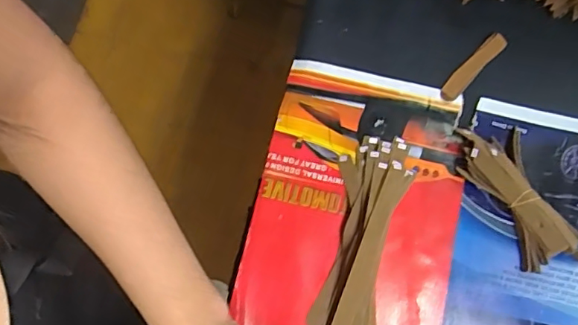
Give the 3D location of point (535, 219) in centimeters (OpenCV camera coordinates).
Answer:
(23.5, 5.5, 51.1)

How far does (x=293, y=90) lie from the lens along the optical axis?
0.576 metres

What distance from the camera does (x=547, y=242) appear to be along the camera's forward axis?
506 mm

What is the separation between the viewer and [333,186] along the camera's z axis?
54.9cm

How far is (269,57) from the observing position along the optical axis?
136.2 cm

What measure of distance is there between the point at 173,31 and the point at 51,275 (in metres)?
1.126

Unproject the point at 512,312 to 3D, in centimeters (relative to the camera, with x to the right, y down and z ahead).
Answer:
(21.5, 14.5, 51.5)

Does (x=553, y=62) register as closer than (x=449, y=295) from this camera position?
No

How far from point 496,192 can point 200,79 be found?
102.4 cm

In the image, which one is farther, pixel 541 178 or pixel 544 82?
pixel 544 82

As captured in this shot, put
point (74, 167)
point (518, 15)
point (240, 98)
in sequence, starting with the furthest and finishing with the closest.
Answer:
point (240, 98)
point (518, 15)
point (74, 167)

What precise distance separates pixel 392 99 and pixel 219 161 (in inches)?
36.33

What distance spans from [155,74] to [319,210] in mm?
1019

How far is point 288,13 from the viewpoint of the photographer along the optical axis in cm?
132.9

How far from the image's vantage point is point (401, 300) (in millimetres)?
521

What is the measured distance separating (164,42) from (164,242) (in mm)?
1170

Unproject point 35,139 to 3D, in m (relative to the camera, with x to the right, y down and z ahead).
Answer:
(-0.140, -0.013, 0.304)

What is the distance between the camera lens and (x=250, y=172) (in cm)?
142.6

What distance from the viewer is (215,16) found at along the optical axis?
1425mm

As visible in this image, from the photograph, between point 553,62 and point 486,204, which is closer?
point 486,204

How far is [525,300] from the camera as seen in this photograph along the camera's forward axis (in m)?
0.517

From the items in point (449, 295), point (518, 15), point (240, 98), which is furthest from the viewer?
point (240, 98)

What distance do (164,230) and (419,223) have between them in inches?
11.07
